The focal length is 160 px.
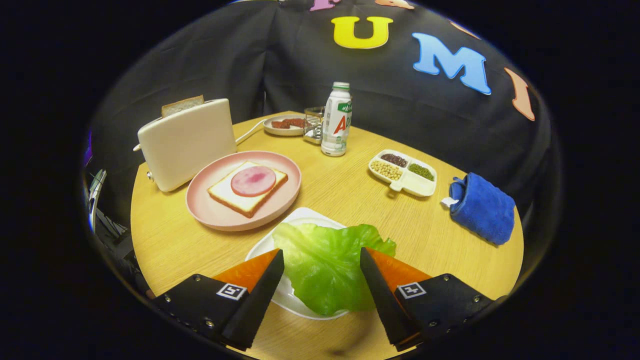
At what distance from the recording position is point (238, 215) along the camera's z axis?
0.729ft

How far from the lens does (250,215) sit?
0.708 feet

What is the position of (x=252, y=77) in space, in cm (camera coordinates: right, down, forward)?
(-46.7, -81.9, 76.3)

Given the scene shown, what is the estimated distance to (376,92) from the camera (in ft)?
1.81

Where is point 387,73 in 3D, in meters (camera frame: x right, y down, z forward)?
(0.270, -0.548, 0.487)

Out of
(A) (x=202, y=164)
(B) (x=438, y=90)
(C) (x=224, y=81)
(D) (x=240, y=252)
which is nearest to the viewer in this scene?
(D) (x=240, y=252)

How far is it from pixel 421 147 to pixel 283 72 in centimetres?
84.7

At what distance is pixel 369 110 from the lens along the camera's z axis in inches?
23.69

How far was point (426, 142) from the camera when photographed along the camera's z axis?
0.54 meters

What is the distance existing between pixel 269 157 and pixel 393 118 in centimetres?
53.1

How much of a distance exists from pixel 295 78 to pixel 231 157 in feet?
2.27

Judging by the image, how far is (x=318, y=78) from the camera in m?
0.63

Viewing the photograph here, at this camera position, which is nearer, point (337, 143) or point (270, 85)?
point (337, 143)

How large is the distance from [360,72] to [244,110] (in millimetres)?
738

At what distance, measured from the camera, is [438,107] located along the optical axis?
45.6 centimetres

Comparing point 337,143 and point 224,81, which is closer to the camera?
point 337,143

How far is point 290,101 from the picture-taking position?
2.430 ft

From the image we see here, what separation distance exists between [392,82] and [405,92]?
7.2 centimetres

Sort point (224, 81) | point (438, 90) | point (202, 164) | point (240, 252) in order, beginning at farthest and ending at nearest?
point (224, 81), point (438, 90), point (202, 164), point (240, 252)

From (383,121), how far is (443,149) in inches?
11.28

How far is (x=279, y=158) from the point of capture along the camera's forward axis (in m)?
0.31

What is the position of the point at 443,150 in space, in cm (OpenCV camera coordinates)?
(48.5, -16.7, 51.9)
